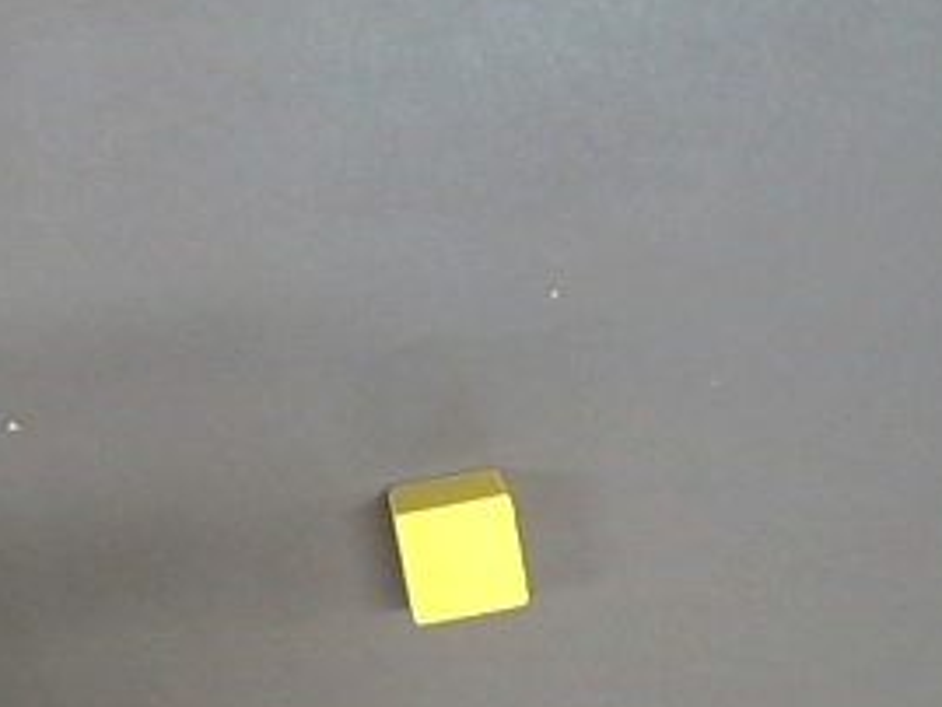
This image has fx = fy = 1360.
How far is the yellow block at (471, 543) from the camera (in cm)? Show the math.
True span ≈ 4.9 cm
Endpoints: (400, 558), (516, 534)
Apparent span = √((516 − 400)² + (558 − 534)²) = 118 px
Distance = focal length × true span ÷ apparent span = 1360 × 4.9 ÷ 118 = 56.5 cm
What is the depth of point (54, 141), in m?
0.587
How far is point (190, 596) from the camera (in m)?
0.623
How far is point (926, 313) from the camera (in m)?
0.598
